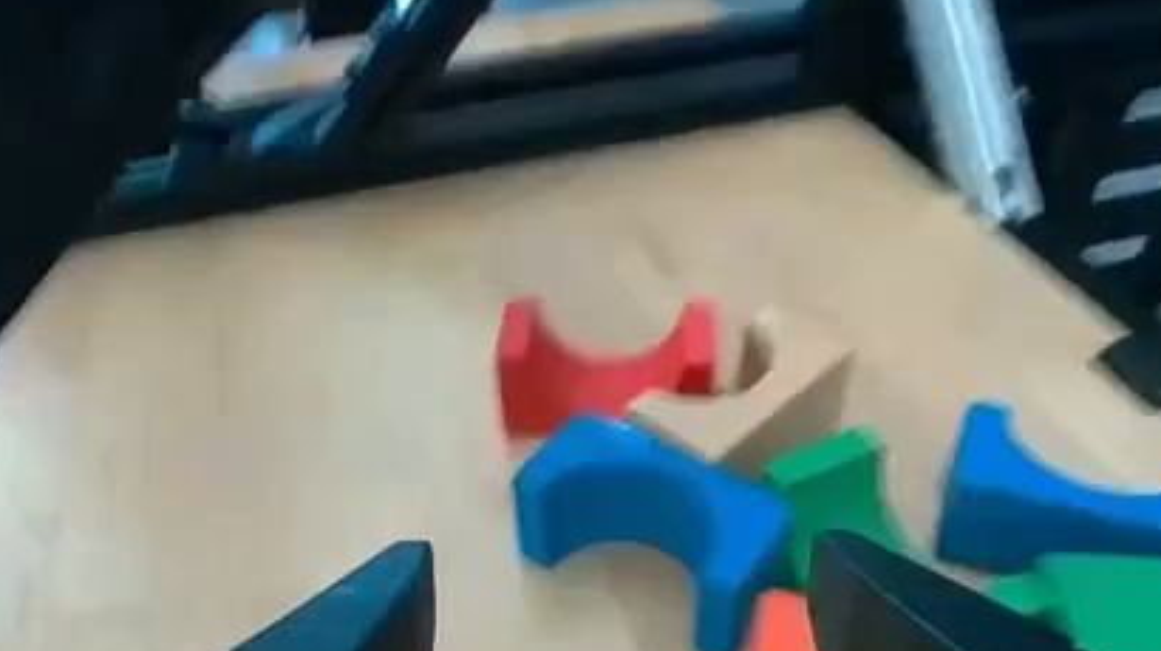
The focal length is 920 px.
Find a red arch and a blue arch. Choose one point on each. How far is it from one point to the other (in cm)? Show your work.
Red arch: pixel (598, 366), depth ≈ 27.4 cm
Blue arch: pixel (638, 496), depth ≈ 22.1 cm
Gap in the image plane ≈ 3.6 cm
Depth gap = 27.4 − 22.1 = 5.3 cm
Distance = √(gap in the image plane² + depth gap²) = √(3.6² + 5.3²) = 6.4 cm
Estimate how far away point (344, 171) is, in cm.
37.5
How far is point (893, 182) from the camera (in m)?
0.36
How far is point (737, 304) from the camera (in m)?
0.31
